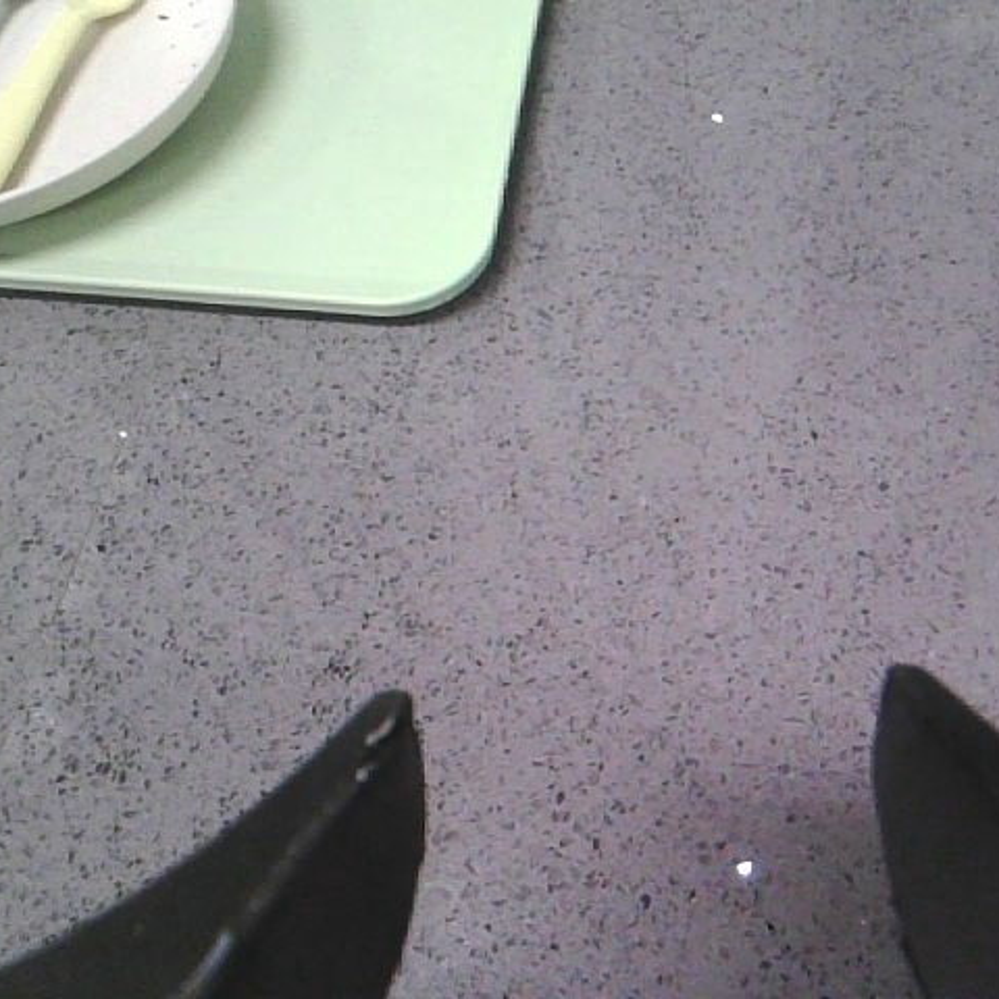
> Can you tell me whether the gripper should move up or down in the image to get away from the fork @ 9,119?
down
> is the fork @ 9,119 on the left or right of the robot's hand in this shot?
left
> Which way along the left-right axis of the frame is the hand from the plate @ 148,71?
right
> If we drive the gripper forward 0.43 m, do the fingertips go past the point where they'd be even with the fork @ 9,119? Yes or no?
yes
